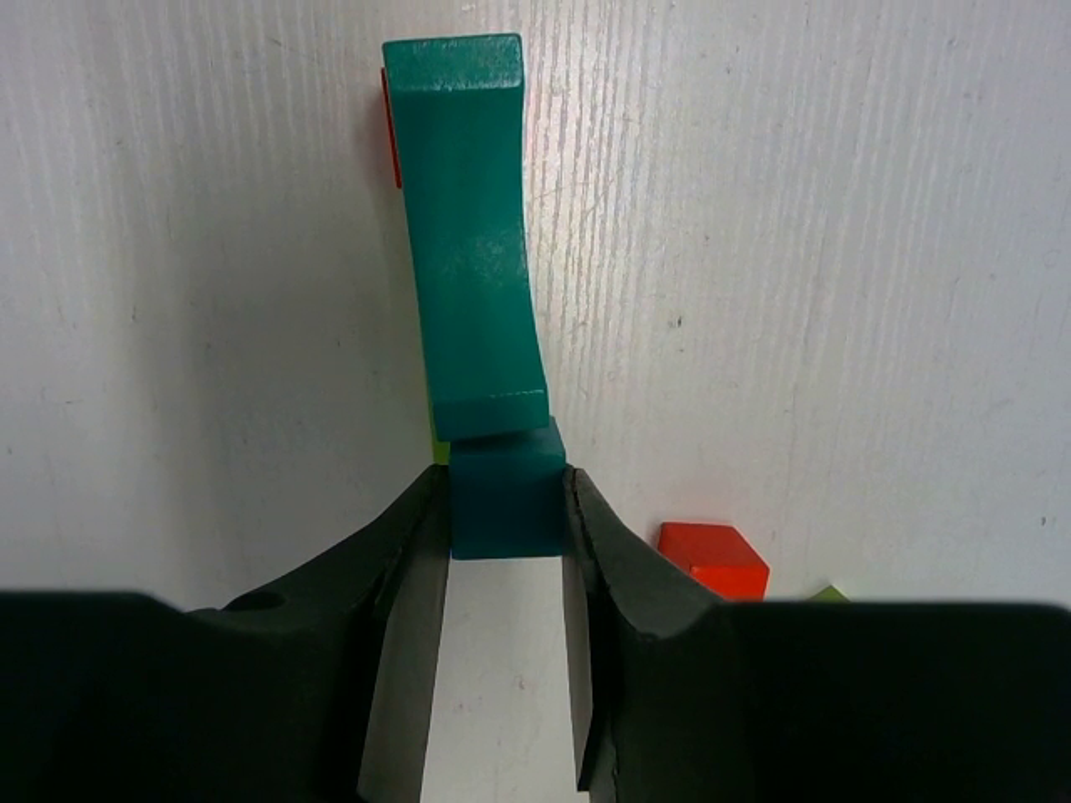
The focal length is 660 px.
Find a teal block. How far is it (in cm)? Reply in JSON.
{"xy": [469, 250], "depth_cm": 13.4}
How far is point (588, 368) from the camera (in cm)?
18.8
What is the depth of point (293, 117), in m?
0.16
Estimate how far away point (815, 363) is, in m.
0.20
